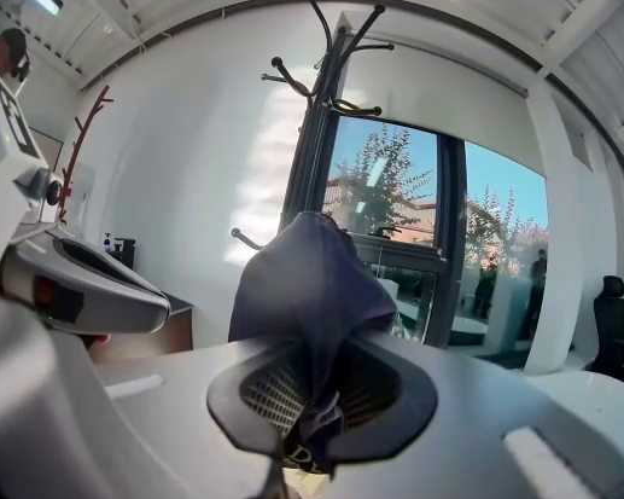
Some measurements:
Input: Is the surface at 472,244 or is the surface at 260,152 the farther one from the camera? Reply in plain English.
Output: The surface at 472,244 is further away.
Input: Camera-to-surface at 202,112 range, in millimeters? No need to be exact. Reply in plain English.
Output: Estimated at 630 millimeters.
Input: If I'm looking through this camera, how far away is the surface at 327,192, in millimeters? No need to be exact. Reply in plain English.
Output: Roughly 866 millimeters from the viewpoint.
